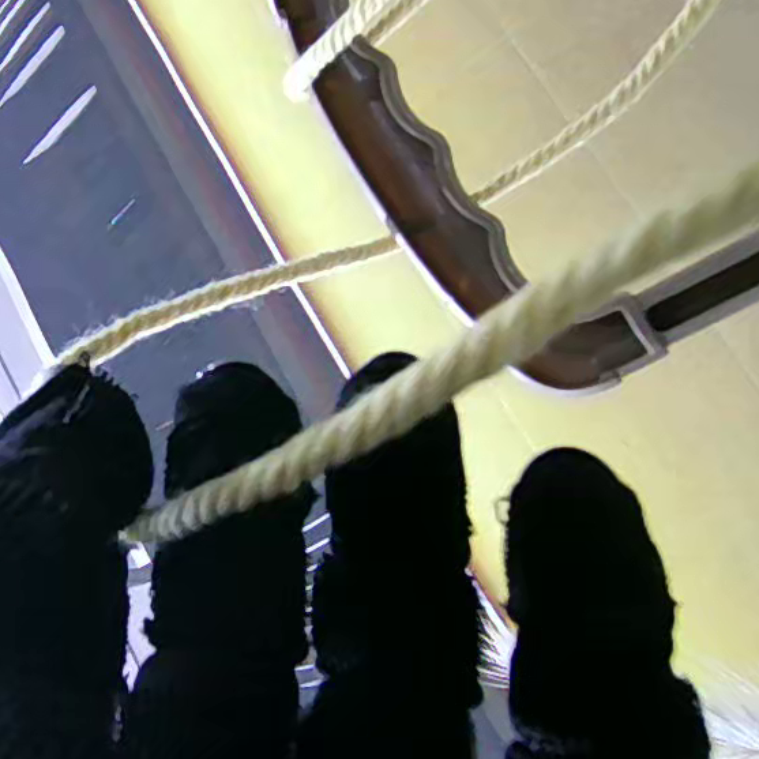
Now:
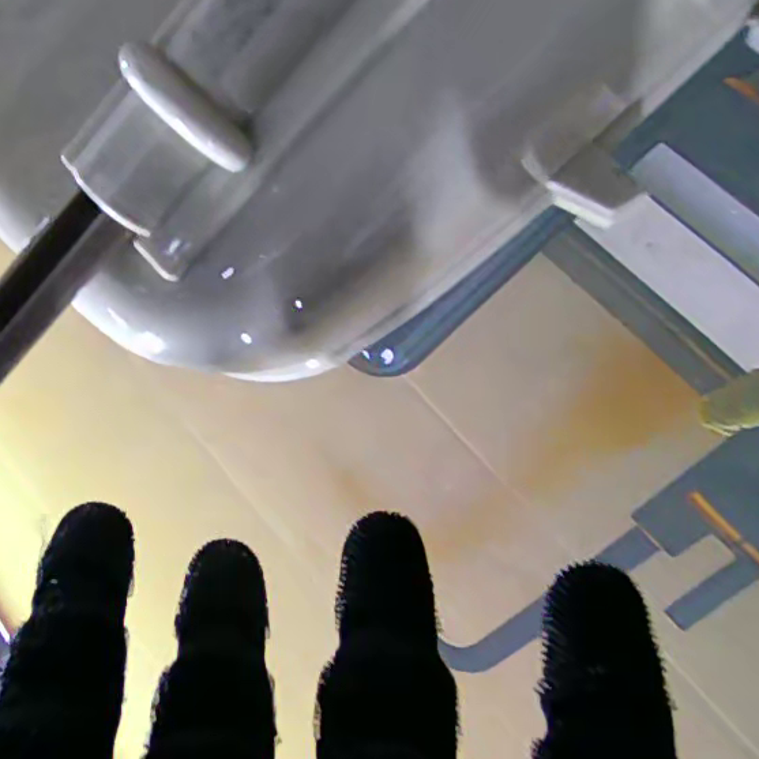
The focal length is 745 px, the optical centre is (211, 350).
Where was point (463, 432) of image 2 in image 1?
out of view
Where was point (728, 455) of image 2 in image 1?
out of view
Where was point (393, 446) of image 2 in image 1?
out of view
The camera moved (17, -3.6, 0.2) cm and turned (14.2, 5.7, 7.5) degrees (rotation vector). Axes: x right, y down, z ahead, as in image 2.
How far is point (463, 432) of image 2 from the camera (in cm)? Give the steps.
In image 1: out of view, so can't triangulate
Estimated depth ≈ 31.3 cm
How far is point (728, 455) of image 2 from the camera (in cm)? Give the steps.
In image 1: out of view, so can't triangulate
Estimated depth ≈ 27.0 cm
